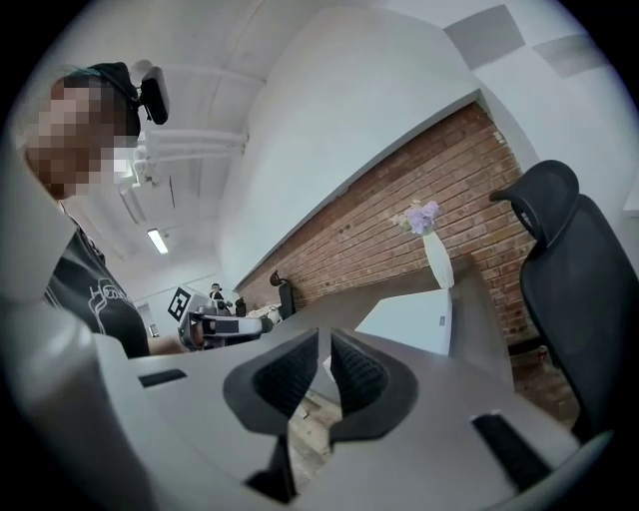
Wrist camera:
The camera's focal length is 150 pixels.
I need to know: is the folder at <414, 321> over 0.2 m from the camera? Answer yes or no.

Yes.

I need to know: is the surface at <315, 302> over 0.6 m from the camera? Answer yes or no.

Yes.

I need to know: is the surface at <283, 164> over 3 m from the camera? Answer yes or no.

No.

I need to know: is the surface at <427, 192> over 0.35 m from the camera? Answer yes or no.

Yes.

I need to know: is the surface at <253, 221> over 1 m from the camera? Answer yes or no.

Yes.

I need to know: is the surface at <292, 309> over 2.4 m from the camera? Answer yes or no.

No.

